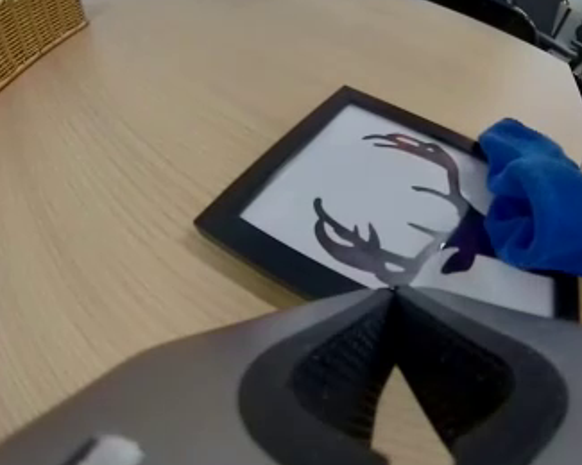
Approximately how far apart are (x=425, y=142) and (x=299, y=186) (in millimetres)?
100

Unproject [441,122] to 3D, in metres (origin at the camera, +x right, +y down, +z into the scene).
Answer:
(0.127, -0.093, 0.193)

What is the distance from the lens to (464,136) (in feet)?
0.563

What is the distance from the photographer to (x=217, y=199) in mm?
155

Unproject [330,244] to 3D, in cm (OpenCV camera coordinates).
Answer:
(2.0, 0.6, 14.1)

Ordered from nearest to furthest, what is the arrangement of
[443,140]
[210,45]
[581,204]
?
1. [581,204]
2. [443,140]
3. [210,45]

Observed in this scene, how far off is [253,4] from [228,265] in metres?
0.400

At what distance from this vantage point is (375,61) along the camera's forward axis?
24.3 centimetres

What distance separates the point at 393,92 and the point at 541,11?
4.345ft

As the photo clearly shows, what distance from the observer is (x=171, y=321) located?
13.7cm

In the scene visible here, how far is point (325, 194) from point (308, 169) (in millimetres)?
21

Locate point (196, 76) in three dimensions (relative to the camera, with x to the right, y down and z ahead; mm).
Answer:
(-98, -139, 233)

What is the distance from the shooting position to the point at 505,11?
413mm

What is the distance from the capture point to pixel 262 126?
7.71 inches

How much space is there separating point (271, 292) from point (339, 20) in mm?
369

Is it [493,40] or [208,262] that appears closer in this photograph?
[208,262]

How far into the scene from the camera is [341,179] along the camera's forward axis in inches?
6.30

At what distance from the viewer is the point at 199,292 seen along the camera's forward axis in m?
0.143

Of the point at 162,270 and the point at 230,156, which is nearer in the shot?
the point at 162,270

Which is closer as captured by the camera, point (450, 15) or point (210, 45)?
point (210, 45)

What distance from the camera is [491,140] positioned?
135 millimetres

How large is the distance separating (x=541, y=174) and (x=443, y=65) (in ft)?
0.793

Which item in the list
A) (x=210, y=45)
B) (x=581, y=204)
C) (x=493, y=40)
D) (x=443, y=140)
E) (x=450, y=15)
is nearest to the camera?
(x=581, y=204)
